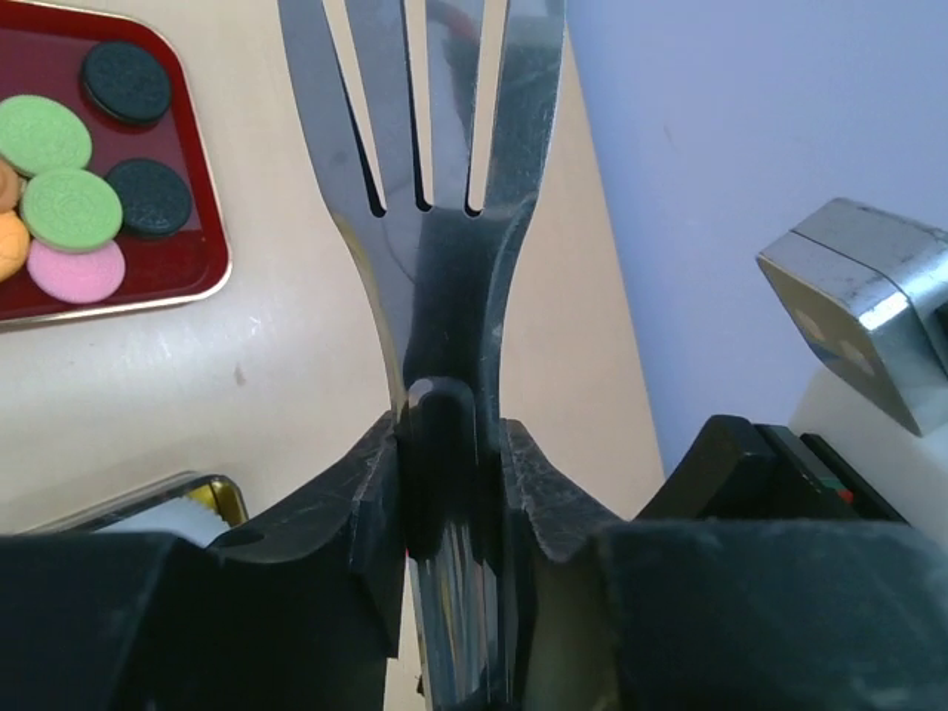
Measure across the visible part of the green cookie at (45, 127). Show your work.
Real span ≈ 4.0 cm
Edges: (45, 98), (45, 171)
Span in the image = 171 - 98 = 73 px
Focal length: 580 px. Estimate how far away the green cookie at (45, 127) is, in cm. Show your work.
Distance from the camera = focal length × real span / span in the image = 580 × 4.0 / 73 = 31.8 cm
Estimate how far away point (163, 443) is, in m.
0.34
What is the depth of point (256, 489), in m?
0.38
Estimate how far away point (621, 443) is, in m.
0.65
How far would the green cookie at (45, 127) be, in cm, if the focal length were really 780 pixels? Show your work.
Distance from the camera = focal length × real span / span in the image = 780 × 4.0 / 73 = 42.7 cm
